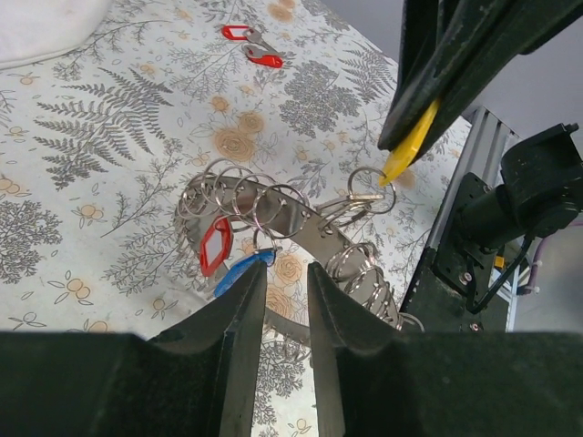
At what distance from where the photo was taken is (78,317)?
23.9 centimetres

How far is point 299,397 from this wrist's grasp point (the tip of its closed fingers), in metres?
0.170

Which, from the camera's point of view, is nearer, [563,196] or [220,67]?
[563,196]

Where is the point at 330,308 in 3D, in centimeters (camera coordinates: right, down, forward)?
(1.0, 2.3, 9.5)

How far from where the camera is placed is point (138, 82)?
0.355m

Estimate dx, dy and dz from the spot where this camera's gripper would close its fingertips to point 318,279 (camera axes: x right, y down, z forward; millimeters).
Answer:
(12, 0, -28)

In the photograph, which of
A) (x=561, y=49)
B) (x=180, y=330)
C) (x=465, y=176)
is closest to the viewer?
(x=180, y=330)

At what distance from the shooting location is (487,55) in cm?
10.3

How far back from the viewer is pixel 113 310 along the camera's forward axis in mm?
250

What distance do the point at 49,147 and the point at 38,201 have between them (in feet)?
0.171

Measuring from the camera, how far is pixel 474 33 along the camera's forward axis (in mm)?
102

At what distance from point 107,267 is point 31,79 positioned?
0.191 metres

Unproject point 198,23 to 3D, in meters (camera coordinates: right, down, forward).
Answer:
(-0.119, -0.249, 0.436)

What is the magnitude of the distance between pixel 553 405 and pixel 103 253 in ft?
0.944

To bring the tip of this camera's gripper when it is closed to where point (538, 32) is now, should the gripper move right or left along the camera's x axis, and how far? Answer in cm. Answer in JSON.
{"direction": "right", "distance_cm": 7.4}

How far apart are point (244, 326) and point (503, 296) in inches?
16.82

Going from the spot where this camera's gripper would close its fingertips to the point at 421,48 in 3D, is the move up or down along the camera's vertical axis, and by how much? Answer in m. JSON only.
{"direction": "up", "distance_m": 0.086}

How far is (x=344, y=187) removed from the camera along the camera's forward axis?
402 millimetres

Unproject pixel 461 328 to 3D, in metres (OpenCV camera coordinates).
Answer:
(0.174, 0.109, 0.365)

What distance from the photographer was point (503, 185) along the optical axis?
0.401 m

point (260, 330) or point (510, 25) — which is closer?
point (510, 25)

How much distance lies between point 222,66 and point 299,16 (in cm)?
20.2

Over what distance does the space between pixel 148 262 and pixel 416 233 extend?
29.3 centimetres

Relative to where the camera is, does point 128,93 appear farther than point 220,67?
No

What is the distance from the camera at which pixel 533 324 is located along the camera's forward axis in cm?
41.6

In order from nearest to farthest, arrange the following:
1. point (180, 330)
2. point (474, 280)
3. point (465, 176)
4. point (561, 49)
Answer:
point (180, 330), point (474, 280), point (465, 176), point (561, 49)

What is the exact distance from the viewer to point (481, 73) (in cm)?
10.6
